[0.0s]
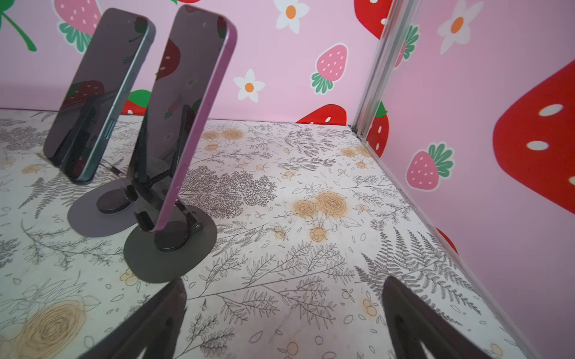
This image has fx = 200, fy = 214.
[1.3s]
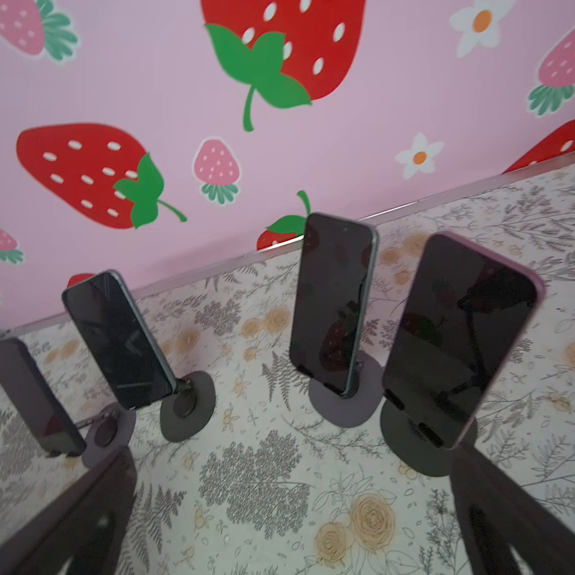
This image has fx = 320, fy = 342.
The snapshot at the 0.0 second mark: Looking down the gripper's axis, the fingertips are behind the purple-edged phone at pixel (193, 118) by 6.6 cm.
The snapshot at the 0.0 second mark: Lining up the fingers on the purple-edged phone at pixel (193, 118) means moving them 5.5 cm to the left and 6.0 cm up.
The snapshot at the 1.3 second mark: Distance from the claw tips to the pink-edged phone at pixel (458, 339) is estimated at 16.1 cm.
